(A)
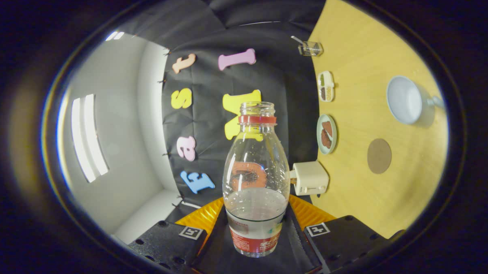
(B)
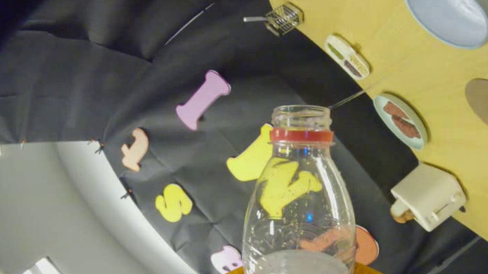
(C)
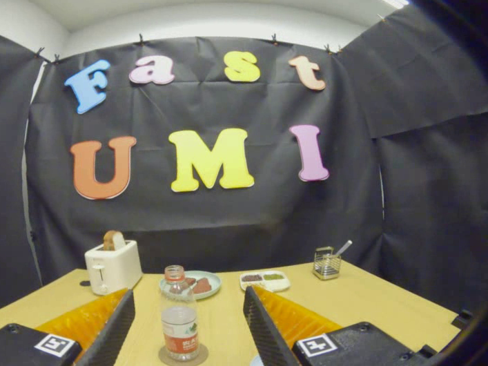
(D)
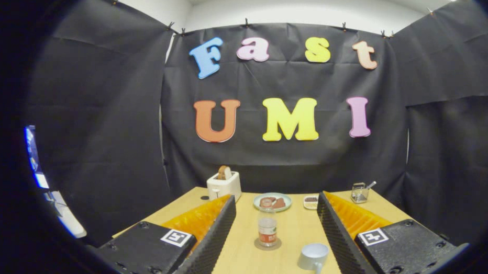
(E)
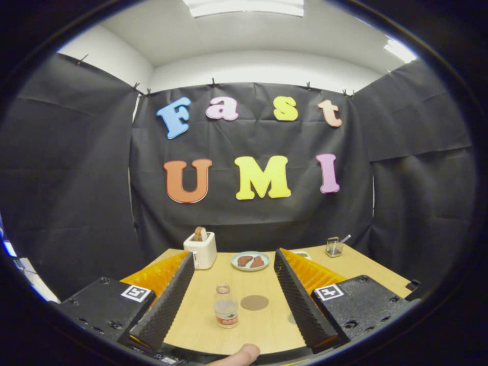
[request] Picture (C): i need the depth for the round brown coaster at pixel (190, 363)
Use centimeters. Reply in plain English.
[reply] The round brown coaster at pixel (190, 363) has a depth from the camera of 26.6 cm.
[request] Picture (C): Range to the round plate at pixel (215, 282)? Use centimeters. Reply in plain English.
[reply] The estimated depth of the round plate at pixel (215, 282) from the camera is 65.7 cm.
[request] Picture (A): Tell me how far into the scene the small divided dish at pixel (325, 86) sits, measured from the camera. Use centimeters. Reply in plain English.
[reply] From the lens, the small divided dish at pixel (325, 86) is about 51.1 cm away.
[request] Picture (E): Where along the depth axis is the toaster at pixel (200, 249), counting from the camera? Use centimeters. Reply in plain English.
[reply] Seen from the camera, the toaster at pixel (200, 249) lies at a depth of 68.4 cm.
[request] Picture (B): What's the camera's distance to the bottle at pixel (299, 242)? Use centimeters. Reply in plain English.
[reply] Along the camera's viewing axis, the bottle at pixel (299, 242) is 7.9 cm out.
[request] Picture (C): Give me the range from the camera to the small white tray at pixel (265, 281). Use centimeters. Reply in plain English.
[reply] The small white tray at pixel (265, 281) lies at roughly 66.9 cm from the camera.
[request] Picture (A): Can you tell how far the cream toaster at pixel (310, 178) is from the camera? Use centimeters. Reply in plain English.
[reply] Seen from the camera, the cream toaster at pixel (310, 178) lies at a depth of 51.2 cm.
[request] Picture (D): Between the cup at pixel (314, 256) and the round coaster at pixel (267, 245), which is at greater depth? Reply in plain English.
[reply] Of the cup at pixel (314, 256) and the round coaster at pixel (267, 245), the one sitting further away is the round coaster.
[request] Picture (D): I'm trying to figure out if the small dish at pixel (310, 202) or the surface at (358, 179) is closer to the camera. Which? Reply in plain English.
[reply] Looking at the small dish at pixel (310, 202) and the surface at (358, 179), the camera sits closer to the small dish at pixel (310, 202).
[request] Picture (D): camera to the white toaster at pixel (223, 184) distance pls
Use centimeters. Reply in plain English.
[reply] The distance from the camera to the white toaster at pixel (223, 184) is 78.6 cm.
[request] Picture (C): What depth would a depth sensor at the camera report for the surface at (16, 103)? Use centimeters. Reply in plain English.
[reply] The camera is separated from the surface at (16, 103) by 63.3 cm.
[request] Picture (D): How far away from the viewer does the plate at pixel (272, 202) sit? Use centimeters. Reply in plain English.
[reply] The plate at pixel (272, 202) lies at roughly 81.3 cm from the camera.
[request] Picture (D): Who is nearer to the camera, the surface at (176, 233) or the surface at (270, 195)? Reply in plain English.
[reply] For the surface at (176, 233) versus the surface at (270, 195), closer to the camera is the surface at (176, 233).
